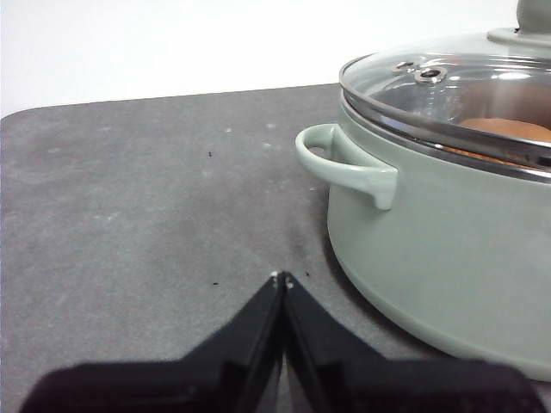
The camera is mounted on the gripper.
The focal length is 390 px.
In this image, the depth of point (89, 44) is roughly 66.0cm.
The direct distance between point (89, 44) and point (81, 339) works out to 56.8cm.
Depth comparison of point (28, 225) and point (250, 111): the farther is point (250, 111).
